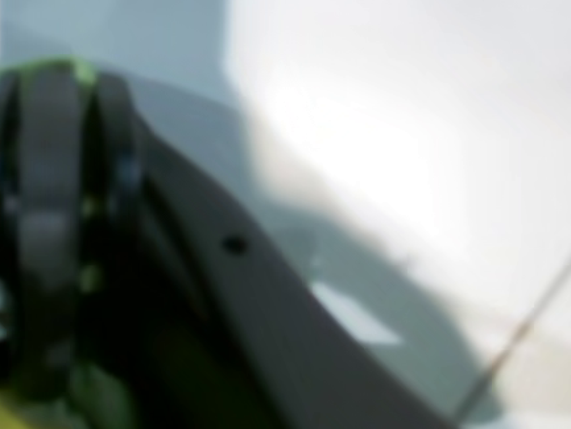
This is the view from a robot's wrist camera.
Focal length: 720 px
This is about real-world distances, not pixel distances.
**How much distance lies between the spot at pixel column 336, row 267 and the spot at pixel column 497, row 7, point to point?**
about 4.6 cm

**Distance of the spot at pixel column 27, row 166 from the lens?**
about 8.5 cm

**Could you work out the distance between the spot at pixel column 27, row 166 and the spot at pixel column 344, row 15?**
about 5.2 cm

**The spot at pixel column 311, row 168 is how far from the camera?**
about 11.9 cm

